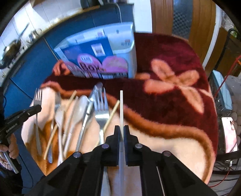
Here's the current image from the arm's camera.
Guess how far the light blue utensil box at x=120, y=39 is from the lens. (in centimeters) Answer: roughly 16.5 centimeters
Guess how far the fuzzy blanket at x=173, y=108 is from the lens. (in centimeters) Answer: roughly 14.6 centimeters
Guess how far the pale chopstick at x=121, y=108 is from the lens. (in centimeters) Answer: roughly 13.8 centimeters
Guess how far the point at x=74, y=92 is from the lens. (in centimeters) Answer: roughly 20.2 centimeters
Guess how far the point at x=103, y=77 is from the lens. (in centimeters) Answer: roughly 21.1 centimeters
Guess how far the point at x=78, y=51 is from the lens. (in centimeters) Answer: roughly 14.6 centimeters
